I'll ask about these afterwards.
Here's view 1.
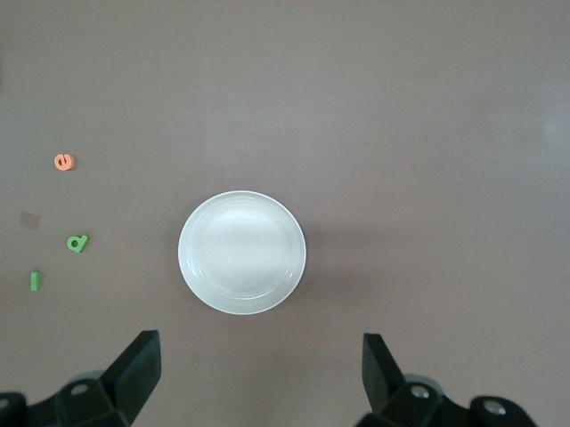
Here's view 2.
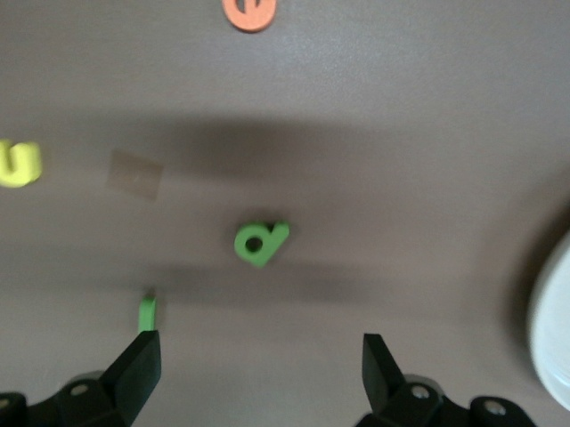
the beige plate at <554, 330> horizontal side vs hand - Right.
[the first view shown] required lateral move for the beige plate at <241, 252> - Left.
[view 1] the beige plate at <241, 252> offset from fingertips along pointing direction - 39.3cm.
